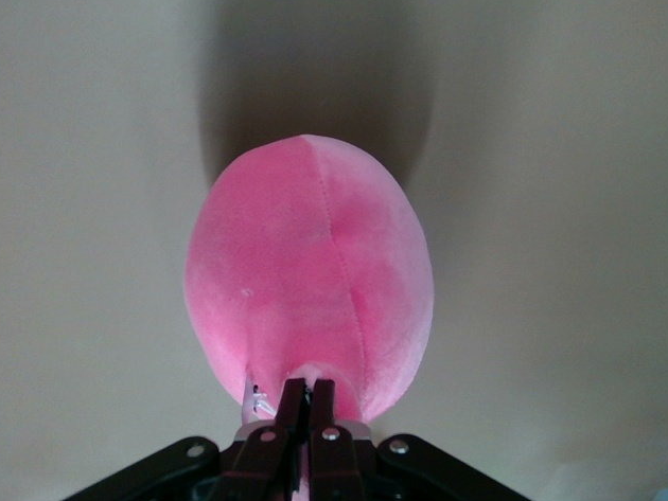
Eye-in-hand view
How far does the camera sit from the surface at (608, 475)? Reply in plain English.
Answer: I'd say 77.2 cm.
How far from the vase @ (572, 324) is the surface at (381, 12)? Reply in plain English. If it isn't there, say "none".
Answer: none
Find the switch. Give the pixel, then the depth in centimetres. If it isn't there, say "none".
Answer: none
